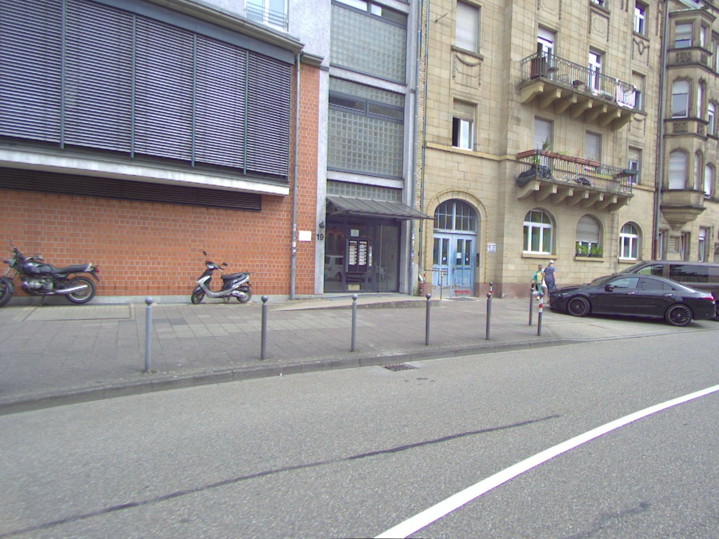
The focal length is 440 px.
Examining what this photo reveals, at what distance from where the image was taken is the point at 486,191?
17.4m

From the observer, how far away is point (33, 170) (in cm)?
1089

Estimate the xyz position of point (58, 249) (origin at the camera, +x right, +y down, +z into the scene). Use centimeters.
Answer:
(-728, -46, 1117)

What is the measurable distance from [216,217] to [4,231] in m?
4.67

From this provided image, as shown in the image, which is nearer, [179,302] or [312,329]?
[312,329]

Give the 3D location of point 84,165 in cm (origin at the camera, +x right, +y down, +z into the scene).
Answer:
(-628, -229, 1051)

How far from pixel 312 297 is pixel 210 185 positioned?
4.24 metres

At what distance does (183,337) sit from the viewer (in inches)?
303

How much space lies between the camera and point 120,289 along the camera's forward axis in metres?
11.8

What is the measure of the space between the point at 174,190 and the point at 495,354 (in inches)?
369

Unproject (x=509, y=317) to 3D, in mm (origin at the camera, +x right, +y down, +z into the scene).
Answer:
(4106, 1261, 11878)

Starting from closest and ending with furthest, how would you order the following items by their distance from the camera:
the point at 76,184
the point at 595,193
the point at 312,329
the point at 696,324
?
the point at 312,329 → the point at 76,184 → the point at 696,324 → the point at 595,193

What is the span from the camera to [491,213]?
17.6 m

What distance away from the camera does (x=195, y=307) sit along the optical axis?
1092 centimetres

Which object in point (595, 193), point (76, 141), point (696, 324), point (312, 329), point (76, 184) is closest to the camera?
point (312, 329)

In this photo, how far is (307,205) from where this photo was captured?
1401cm

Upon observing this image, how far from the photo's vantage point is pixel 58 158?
1028 cm

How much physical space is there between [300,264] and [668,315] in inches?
445

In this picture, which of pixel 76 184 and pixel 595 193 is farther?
pixel 595 193

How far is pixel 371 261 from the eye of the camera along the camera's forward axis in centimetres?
1550

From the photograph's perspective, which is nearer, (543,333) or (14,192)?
(543,333)

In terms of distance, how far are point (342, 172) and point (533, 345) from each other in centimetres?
857

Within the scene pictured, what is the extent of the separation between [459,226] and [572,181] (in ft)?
16.0
